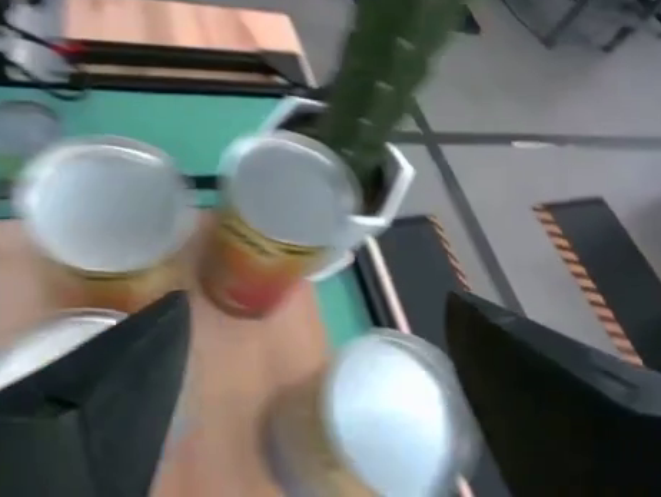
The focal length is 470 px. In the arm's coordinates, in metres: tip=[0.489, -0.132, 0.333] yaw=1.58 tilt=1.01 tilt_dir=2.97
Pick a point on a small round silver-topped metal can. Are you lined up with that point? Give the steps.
Small round silver-topped metal can: at (102, 189)
Spot straight below the gripper: (212, 459)
Gap right in the image ≈ -0.071 m
Gap up in the image ≈ 0.083 m
Image right, in the arm's axes = (cos(yaw), sin(yaw)) = (cos(1.58), sin(1.58)) = (-0.009, 1.000)
Image up, in the arm's axes = (-sin(yaw), cos(yaw)) = (-1.000, -0.009)
Move = gap right · image right + gap up · image up = -0.071 · (-0.009, 1.000) + 0.083 · (-1.000, -0.009) = (-0.082, -0.072) m
Goal = tip + move = (0.489, -0.132) + (-0.082, -0.072) = (0.407, -0.204) m
Distance to move = √((-0.082)² + (-0.072)²) = 0.109 m
Lined up (within 0.02 m)? 0.109 ≥ 0.02, so no
